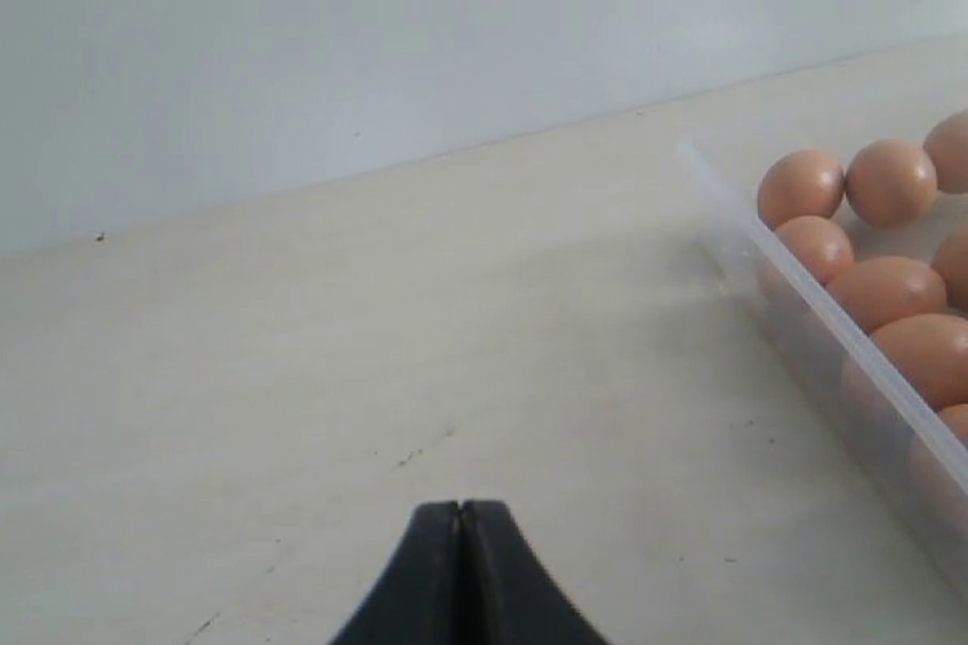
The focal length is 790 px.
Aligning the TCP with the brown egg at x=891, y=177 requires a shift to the right.
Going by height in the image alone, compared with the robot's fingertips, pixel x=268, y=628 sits lower.
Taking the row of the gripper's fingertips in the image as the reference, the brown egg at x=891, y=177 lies above it.
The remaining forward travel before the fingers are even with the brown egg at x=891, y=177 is 12.3 in.
